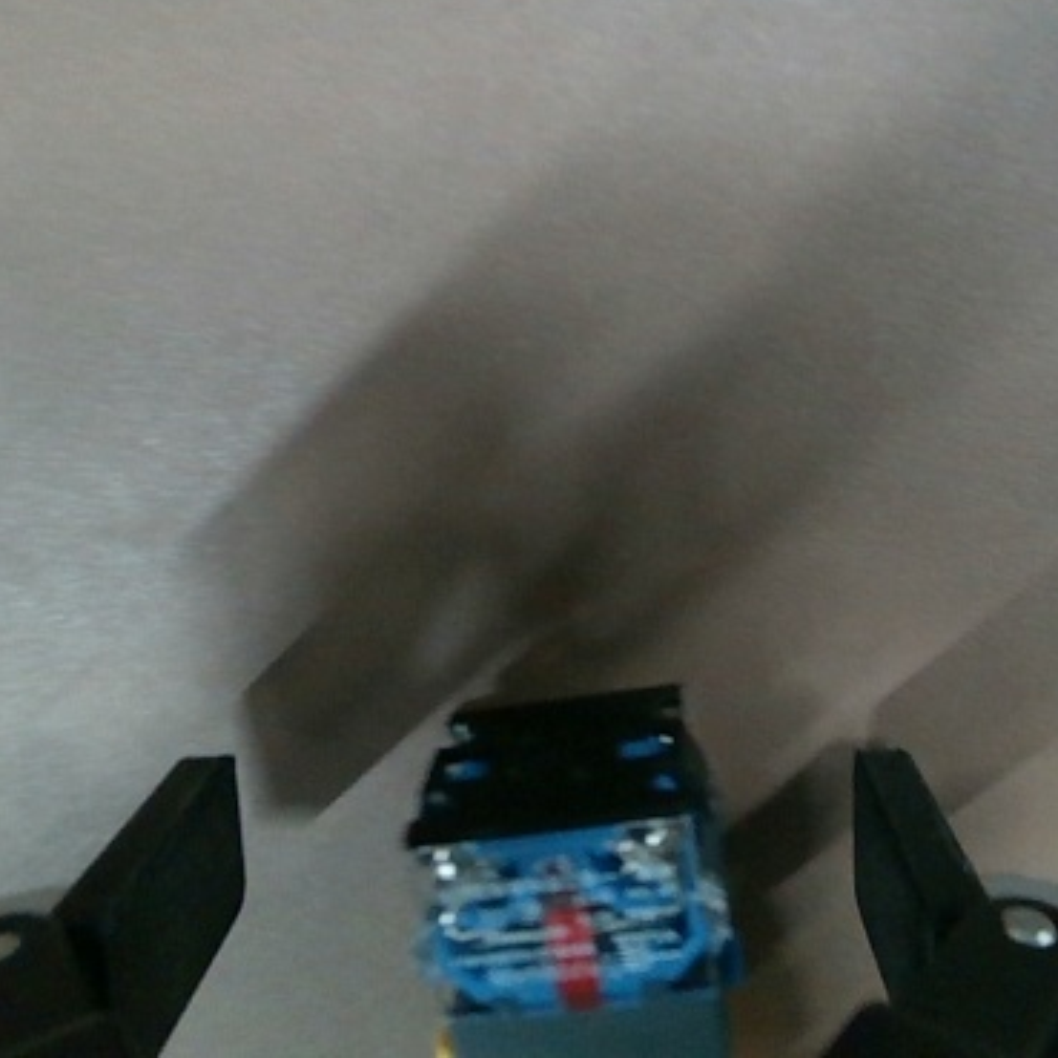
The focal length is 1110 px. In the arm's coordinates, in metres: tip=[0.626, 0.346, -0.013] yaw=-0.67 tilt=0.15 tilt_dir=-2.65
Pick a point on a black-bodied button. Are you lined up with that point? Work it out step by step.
Black-bodied button: pixel (560, 890)
Going straight down, the gripper lands at: (547, 778)
Offset right in the image ≈ 0.006 m
Offset up in the image ≈ 0.012 m, ignoring height (the point only appears below the landing spot because of the viewpoint)
Image right, in the arm's axes = (cos(yaw), sin(yaw)) = (cos(-0.67), sin(-0.67)) = (0.784, -0.621)
Image up, in the arm's axes = (-sin(yaw), cos(yaw)) = (0.621, 0.784)
Move = offset right · image right + offset up · image up = 0.006 · (0.784, -0.621) + 0.012 · (0.621, 0.784) = (0.012, 0.006) m
Goal = tip + move = (0.626, 0.346) + (0.012, 0.006) = (0.638, 0.352) m
Length of the move = √(0.012² + 0.006²) = 0.013 m
Lined up (within 0.02 m)? 0.013 < 0.02, so yes
